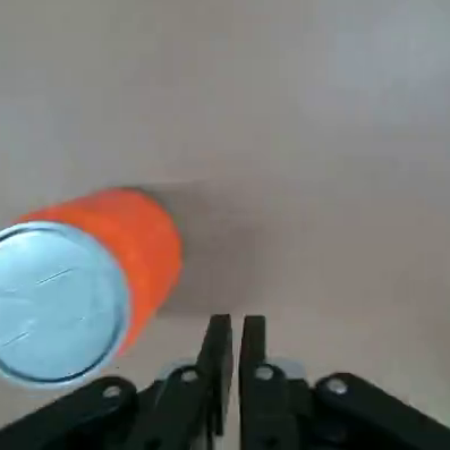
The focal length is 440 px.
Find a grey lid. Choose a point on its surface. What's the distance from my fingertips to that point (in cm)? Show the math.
Where the fingertips would meet: at (241, 333), depth ≈ 15.6 cm
Grey lid: at (43, 307), depth ≈ 40.6 cm
Ahead = object depth − fingertip depth = 40.6 − 15.6 = 25.0 cm
Right of the fingertips ≈ -19.8 cm
Down from the fingertips ≈ 6.5 cm
Total distance = √(ahead² + right² + down²) = √(25.0² + (-19.8)² + 6.5²) = 32.5 cm
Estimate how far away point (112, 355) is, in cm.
40.9
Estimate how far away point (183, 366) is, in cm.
11.3
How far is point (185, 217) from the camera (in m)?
0.606
